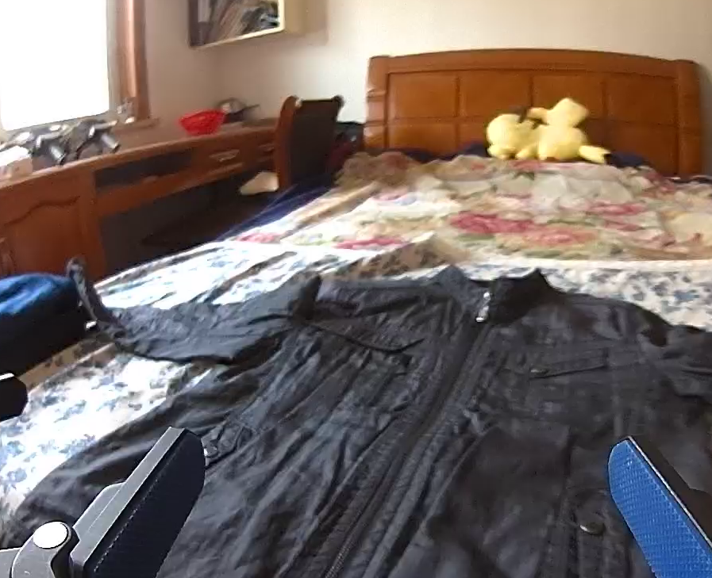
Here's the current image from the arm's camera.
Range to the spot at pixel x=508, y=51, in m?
approx. 1.80 m
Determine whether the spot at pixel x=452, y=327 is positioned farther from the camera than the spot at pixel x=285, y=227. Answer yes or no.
no
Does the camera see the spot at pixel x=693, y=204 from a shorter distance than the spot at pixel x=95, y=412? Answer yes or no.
no
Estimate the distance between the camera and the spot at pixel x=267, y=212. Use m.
approx. 1.36 m
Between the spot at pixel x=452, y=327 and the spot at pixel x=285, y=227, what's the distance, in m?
approx. 0.72 m
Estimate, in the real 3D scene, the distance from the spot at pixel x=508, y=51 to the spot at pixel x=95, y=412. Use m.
approx. 1.97 m
